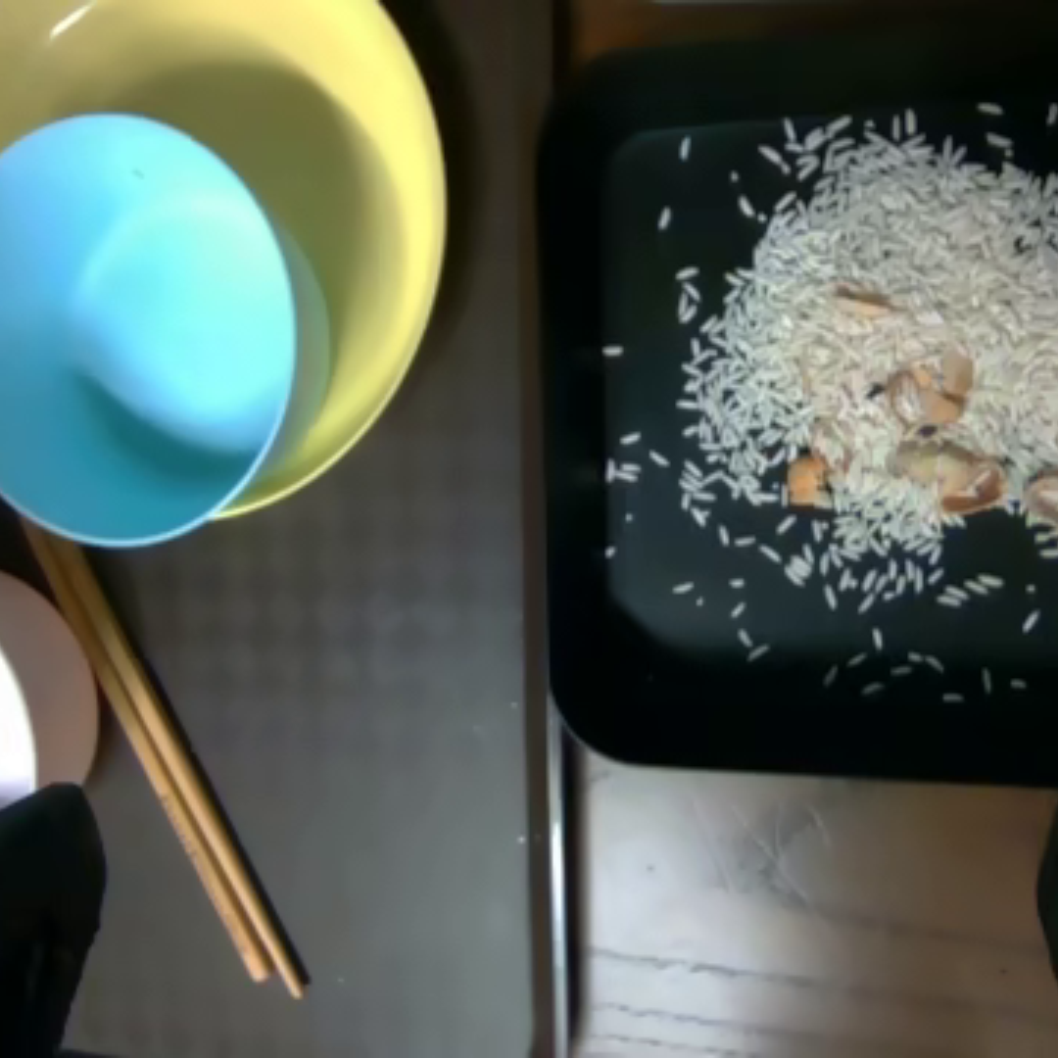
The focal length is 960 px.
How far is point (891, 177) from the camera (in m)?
0.259
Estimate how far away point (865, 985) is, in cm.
29.1
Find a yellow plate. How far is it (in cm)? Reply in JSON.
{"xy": [348, 177], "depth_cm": 29.1}
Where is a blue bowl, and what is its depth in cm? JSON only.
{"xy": [113, 327], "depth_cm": 30.8}
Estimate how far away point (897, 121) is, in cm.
25.7
